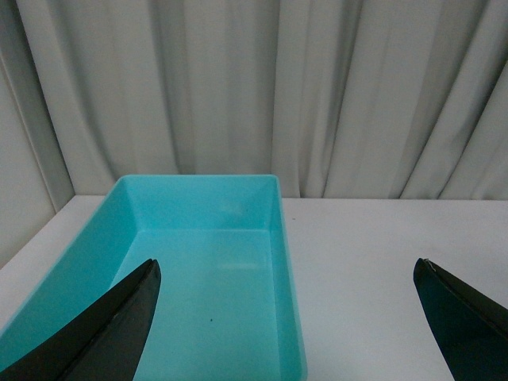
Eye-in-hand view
Question: Where along the depth axis is the teal bin at (95, 238), counting from the camera?
Answer: About 39.5cm

Question: Sideways, where's the teal bin at (95, 238) compared to the fingertips?
Answer: Left 20.6cm

